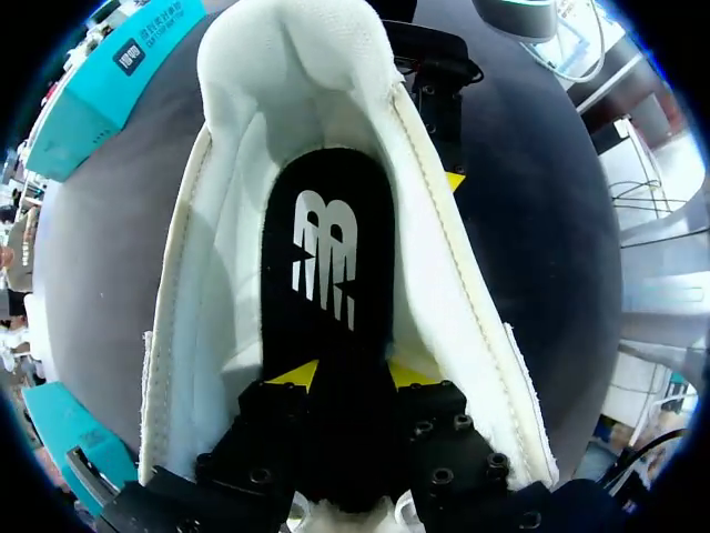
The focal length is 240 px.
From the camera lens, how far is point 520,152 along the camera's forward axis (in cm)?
14.8

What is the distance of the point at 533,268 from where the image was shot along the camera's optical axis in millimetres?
142

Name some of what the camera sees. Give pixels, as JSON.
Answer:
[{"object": "black insole", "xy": [327, 255]}]

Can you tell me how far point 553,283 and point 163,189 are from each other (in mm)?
336

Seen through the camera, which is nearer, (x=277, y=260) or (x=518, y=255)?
(x=277, y=260)

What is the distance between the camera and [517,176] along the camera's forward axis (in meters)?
0.146

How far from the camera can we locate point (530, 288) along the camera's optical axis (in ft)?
0.462

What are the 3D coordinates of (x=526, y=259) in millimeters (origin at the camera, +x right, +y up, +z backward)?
(130, 9, -142)

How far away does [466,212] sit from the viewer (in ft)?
0.471

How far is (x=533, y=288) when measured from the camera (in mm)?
141

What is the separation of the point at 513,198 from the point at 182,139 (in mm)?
286

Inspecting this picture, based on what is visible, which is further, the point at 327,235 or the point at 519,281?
the point at 519,281

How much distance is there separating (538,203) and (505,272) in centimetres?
7.5

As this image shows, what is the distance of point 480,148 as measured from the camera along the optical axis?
147mm

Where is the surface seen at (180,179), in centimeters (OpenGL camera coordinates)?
(-14.2, 7.6, -14.3)

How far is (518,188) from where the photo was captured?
0.146 m

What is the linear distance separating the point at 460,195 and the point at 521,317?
0.327ft
